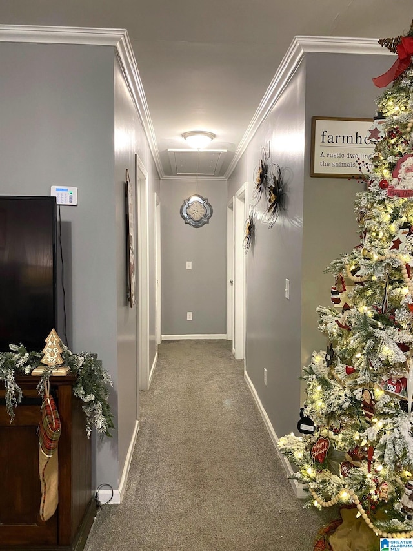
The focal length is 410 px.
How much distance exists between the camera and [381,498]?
1323 millimetres

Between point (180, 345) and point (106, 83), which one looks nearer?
point (106, 83)

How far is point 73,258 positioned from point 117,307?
1.15 feet

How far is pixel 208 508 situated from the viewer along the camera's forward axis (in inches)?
87.7

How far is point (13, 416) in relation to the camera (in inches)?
70.4

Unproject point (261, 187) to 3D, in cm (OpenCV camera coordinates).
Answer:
(45, -72, 334)

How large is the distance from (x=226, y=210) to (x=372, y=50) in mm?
3960

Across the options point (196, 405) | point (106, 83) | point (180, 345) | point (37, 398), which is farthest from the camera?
point (180, 345)

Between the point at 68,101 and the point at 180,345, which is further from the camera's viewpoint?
the point at 180,345

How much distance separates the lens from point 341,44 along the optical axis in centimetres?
220

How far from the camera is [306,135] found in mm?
2242

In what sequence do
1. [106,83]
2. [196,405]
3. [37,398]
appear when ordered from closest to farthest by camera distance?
[37,398], [106,83], [196,405]

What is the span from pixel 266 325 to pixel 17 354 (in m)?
1.92

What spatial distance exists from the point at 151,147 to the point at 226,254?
2331 mm

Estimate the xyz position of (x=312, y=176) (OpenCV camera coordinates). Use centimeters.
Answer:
(59, -54, 225)

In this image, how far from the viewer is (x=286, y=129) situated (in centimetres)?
261

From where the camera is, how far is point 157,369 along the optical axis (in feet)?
15.4

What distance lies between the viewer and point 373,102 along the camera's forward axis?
2.26 meters

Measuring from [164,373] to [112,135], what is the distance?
9.91ft

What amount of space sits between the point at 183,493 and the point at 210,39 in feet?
8.32

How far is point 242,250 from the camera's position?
16.2 ft

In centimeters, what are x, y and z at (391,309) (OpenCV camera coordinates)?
(63, 12, 140)
